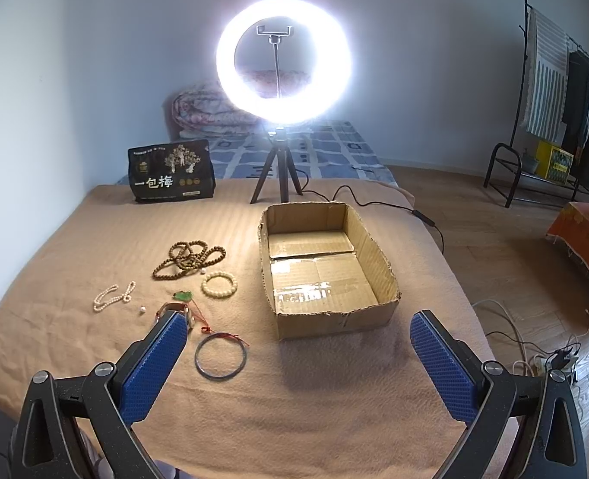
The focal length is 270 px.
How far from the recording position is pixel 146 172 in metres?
0.61

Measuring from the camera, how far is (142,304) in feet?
1.22

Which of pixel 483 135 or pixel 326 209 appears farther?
pixel 483 135

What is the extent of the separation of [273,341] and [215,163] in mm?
752

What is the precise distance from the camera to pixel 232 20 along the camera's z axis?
0.38 meters

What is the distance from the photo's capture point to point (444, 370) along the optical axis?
7.3 cm

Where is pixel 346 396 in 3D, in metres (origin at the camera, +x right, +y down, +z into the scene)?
(0.060, 0.185, 0.271)

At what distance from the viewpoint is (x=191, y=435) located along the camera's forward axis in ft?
0.73

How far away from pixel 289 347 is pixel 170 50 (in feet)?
4.86

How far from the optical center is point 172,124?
119.1 cm

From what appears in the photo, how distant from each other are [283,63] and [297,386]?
1.64 metres

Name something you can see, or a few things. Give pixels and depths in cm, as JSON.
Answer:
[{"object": "open cardboard box", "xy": [326, 268], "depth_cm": 44.7}]

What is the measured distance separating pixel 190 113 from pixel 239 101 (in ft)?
2.78

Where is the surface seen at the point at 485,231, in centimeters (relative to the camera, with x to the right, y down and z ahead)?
(101.1, -3.8, 114.4)

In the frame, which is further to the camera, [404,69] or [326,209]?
[404,69]

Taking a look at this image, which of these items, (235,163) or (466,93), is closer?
(235,163)

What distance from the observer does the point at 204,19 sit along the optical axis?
112.7 cm

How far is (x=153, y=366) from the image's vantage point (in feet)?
0.25
